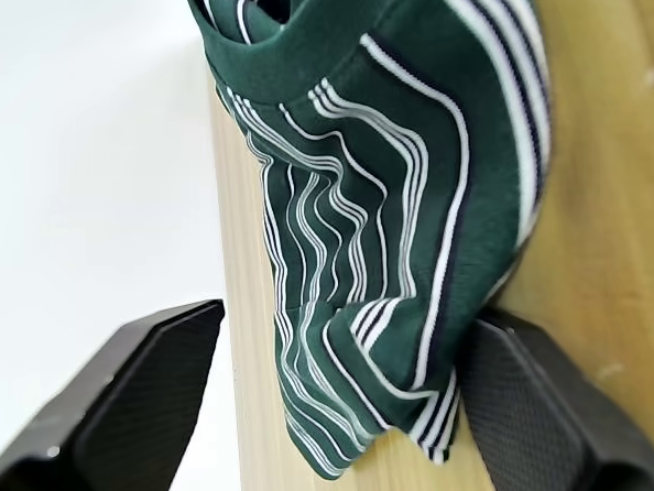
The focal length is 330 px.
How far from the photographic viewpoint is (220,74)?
0.12 metres

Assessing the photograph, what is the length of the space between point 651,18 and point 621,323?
5.9 centimetres

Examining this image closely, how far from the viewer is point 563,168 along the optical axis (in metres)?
0.08

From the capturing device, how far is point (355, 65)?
89 mm

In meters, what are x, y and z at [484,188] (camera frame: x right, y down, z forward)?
(0.032, -0.011, 0.068)

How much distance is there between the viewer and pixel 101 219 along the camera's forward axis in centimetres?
56.2

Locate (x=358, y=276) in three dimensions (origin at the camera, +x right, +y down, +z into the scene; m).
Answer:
(0.012, 0.012, 0.123)

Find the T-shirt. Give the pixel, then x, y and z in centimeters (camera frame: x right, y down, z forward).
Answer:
(411, 204), at (2.1, -1.0, 8.5)

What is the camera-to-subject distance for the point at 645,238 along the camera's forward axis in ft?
0.21

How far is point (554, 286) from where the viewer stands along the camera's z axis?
0.252ft

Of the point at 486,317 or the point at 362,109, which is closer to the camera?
the point at 486,317

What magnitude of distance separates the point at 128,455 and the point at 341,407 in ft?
0.22

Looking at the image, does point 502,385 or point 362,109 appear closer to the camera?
point 502,385

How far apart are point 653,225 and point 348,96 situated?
2.97 inches

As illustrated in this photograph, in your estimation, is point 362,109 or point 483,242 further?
point 362,109

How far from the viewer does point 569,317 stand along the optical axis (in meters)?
0.07

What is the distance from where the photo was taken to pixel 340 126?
0.10m
